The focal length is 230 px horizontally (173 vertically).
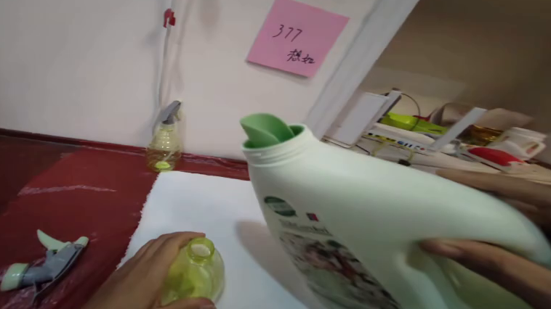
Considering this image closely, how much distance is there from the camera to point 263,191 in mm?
201

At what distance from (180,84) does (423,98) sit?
100.4cm

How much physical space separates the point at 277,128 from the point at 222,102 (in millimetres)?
315

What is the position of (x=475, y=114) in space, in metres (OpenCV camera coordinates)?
(0.472, -0.141, 0.733)

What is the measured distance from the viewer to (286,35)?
0.40 metres

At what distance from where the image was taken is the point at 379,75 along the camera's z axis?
1.00 meters

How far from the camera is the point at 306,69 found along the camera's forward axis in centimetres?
46.1

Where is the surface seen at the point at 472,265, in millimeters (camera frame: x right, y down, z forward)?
(99, 77, 173)

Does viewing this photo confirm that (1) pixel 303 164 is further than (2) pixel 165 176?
No

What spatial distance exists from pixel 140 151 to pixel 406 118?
1.04 m

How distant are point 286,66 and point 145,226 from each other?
0.45m

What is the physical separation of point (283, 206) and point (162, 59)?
1.266ft

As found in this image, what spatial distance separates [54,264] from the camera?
235mm

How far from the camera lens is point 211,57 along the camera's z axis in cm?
39.4

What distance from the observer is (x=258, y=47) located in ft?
1.32

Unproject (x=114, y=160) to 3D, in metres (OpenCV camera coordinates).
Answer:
(-0.353, 0.022, 0.437)

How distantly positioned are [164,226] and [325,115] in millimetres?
431

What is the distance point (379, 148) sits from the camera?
0.74 meters

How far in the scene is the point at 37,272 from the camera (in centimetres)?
22.3
